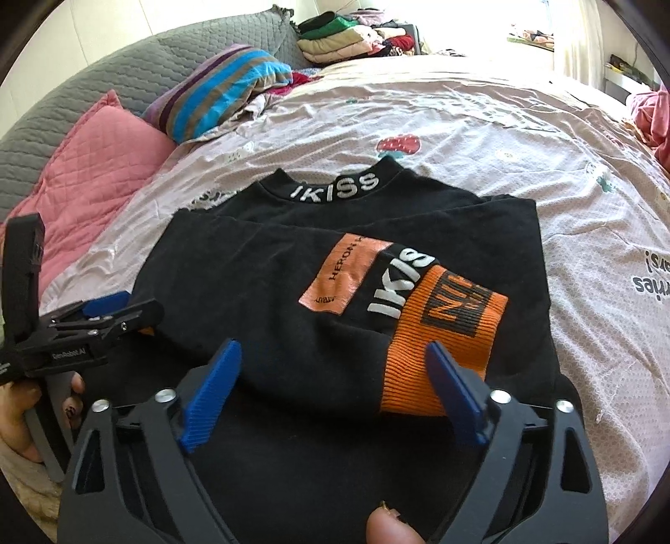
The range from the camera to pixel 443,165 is 25.2 centimeters.
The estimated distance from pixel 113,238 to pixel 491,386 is 61.8 centimeters.
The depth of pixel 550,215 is 17.0 centimeters.
